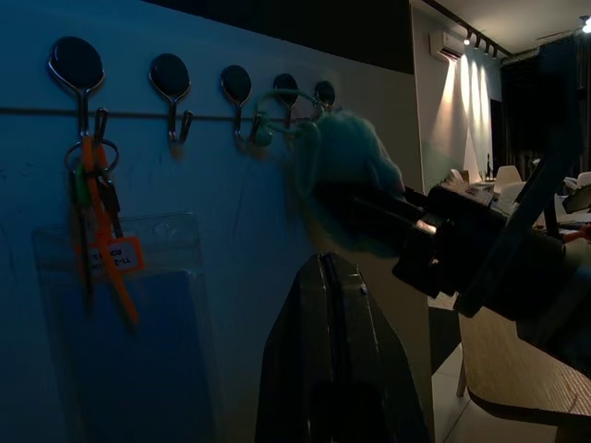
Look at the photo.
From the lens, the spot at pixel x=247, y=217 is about 227 mm away.
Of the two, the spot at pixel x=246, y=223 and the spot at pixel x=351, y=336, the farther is the spot at pixel x=246, y=223.
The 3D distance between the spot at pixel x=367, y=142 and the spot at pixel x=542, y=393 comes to 442 mm.
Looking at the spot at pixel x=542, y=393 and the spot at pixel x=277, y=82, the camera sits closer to the spot at pixel x=277, y=82.
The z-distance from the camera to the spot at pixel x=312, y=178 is 223 mm.
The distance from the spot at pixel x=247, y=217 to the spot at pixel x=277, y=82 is 92 mm.
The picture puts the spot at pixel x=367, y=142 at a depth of 213 mm.
